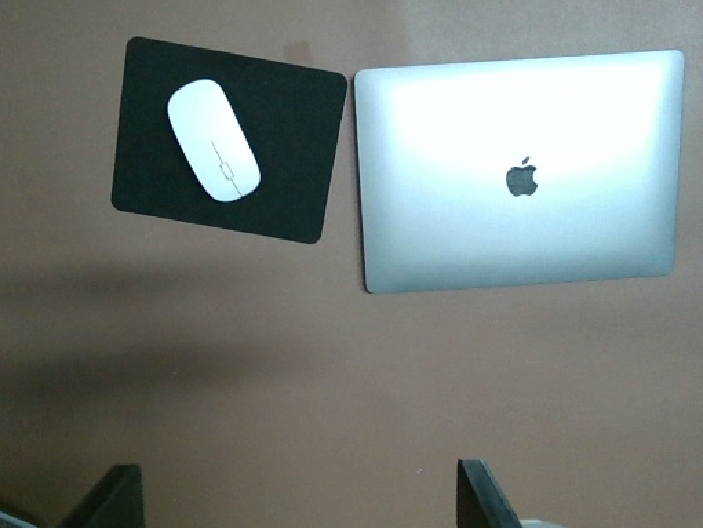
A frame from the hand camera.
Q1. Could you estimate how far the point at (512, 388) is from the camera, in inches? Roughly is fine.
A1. 22 in

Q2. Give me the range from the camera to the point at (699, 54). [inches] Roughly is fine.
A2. 20 in

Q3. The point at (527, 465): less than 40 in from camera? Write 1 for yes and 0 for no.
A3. 1

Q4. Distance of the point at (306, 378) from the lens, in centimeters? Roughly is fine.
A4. 55 cm

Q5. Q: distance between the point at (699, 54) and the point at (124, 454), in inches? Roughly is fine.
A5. 27 in

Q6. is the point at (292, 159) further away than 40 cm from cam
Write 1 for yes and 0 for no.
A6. 1

